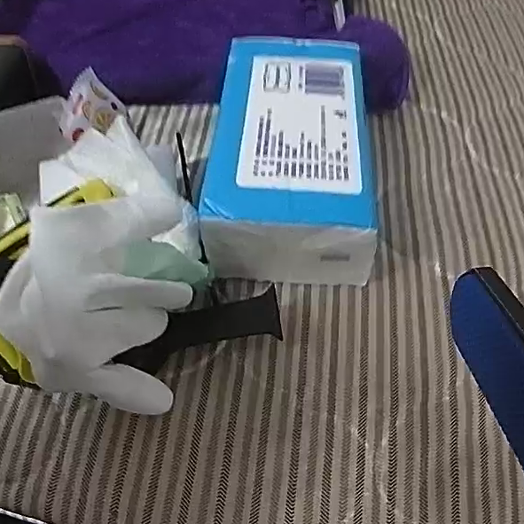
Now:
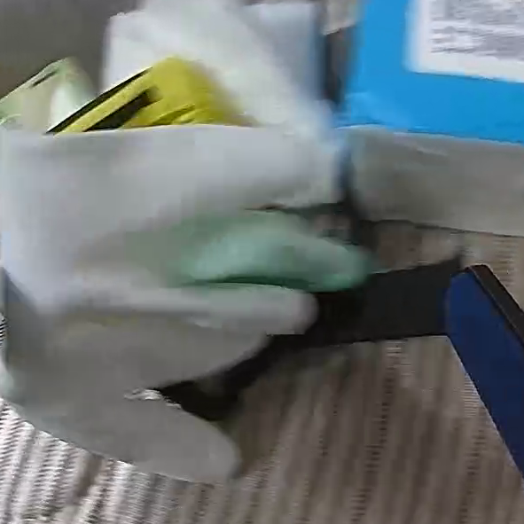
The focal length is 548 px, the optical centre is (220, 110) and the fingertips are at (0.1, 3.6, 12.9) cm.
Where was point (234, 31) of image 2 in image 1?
[132, 159]
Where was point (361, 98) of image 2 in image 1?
[207, 202]
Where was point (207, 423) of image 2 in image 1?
[147, 374]
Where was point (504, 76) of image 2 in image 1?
[294, 188]
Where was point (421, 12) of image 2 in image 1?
[249, 150]
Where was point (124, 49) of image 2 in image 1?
[55, 179]
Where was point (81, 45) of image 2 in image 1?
[24, 176]
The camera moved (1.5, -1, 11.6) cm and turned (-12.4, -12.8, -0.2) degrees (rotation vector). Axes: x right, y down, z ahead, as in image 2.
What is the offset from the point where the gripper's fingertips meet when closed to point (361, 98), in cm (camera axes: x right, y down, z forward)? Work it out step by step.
Match in image 1: (207, 202)
Lens distortion: too large to triangulate
Depth: about 14.7 cm
Right of the camera = (x - centre x) * depth / focal length = (361 - 220) * 14.7 / 548 = 3.8 cm
Down from the camera = (y - centre y) * depth / focal length = (98 - 110) * 14.7 / 548 = -0.3 cm
From the fingertips = (right, down, depth) - fingertips = (3.8, -0.3, 14.7) - (0.1, 3.6, 12.9) = (3.7, -3.9, 1.8) cm
Between the fingers? no
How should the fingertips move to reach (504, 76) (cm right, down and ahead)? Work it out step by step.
Match in image 1: (294, 188)
Lens distortion: too large to triangulate
Depth: about 13.8 cm
Right of the camera: about 7.9 cm
Down from the camera: about -0.9 cm
From the fingertips = (right, down, depth) - fingertips = (7.9, -0.9, 13.8) - (0.1, 3.6, 12.9) = (7.8, -4.5, 0.9) cm
Between the fingers? no
